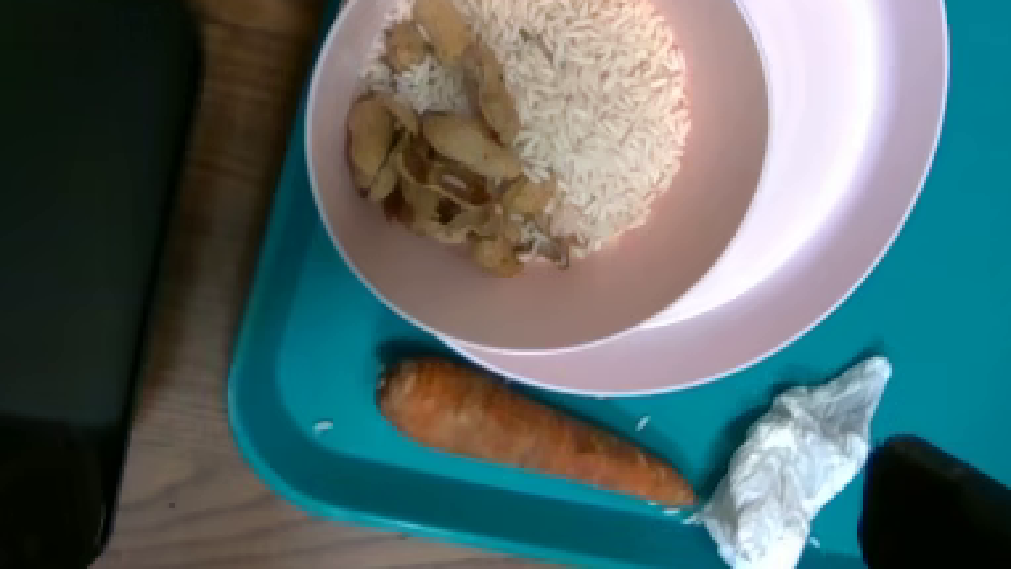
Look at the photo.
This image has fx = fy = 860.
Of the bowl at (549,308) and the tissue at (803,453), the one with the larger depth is the tissue.
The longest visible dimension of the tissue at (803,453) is 8.6 cm.
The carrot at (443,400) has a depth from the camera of 26.3 cm.
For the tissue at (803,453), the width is 3.8 cm.
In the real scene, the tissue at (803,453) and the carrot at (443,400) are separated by 13.0 cm, point to point.
